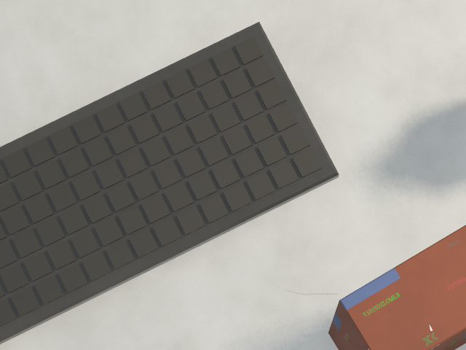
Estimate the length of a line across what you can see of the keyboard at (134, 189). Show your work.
True size ≈ 13.0 cm
Opposite edges: (92, 102), (169, 259)
Apparent size = √((169 − 92)² + (259 − 102)²) = 175 px
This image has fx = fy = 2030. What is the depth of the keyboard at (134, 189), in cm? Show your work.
Depth = focal length × true size / apparent size = 2030 × 13.0 / 175 = 150.8 cm
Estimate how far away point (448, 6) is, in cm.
152.5
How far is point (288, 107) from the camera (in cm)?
149.2
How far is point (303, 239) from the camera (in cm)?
148.8
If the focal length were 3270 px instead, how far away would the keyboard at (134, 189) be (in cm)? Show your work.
Depth = focal length × true size / apparent size = 3270 × 13.0 / 175 = 242.9 cm
